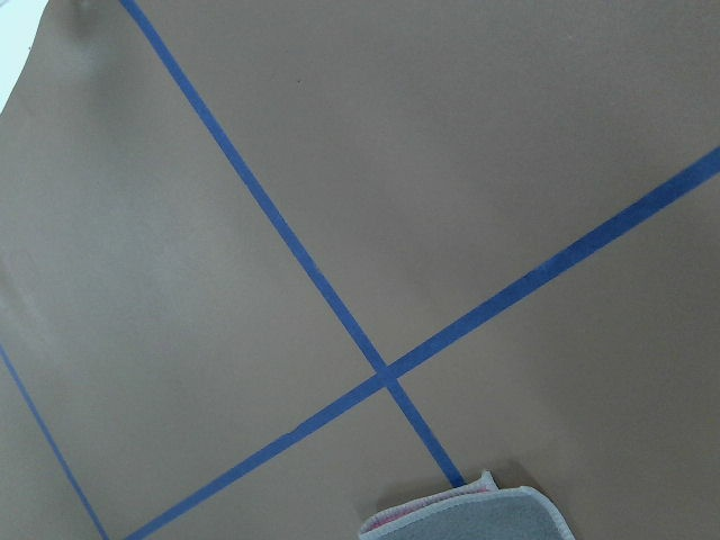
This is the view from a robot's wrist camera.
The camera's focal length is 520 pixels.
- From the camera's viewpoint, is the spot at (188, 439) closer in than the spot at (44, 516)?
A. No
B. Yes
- B.
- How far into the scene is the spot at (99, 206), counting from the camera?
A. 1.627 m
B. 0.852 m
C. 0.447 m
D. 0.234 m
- C.
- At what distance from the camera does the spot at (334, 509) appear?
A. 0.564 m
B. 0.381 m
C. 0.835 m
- B.
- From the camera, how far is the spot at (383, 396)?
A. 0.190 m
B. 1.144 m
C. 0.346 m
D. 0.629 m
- C.
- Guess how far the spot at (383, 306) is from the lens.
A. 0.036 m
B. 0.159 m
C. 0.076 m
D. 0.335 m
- D.
